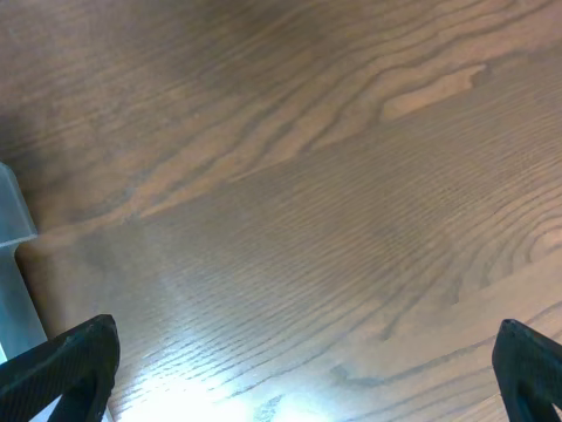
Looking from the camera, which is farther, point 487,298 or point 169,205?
point 487,298

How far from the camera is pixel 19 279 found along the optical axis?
29.0 centimetres

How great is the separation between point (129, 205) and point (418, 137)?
10.11 inches

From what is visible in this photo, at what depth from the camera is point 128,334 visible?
307 millimetres

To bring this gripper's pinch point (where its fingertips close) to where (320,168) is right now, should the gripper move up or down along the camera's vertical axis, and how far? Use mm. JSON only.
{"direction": "up", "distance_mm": 72}

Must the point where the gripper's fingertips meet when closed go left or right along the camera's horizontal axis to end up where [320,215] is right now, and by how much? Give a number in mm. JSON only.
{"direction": "right", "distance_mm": 28}

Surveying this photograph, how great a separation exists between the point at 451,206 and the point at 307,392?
211mm

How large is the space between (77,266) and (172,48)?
0.620 ft

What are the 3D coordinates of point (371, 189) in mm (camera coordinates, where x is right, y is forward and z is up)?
(82, 335, 19)

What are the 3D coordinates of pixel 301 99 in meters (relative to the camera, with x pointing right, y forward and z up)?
(0.018, 0.328, 0.097)

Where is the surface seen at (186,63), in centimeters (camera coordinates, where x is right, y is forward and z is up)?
(-7.7, 31.6, 12.1)

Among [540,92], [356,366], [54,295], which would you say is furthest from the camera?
[540,92]

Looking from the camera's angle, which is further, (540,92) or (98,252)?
(540,92)

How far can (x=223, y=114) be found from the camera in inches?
12.58

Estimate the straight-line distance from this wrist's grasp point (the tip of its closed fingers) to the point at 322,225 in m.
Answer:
0.237

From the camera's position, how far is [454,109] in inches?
13.68

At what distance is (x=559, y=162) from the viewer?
1.186 ft

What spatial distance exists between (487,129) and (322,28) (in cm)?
18.3

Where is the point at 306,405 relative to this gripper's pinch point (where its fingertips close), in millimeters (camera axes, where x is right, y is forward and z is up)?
(16, 229, -132)

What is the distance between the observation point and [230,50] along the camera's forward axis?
1.054ft

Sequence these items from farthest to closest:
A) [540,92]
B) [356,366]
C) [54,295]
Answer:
[540,92]
[356,366]
[54,295]

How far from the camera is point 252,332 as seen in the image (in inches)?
12.56

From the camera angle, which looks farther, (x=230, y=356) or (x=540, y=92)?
(x=540, y=92)

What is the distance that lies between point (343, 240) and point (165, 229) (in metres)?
0.149

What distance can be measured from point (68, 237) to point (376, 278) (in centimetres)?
25.4

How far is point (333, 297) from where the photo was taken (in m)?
0.329

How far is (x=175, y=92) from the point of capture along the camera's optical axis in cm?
31.5
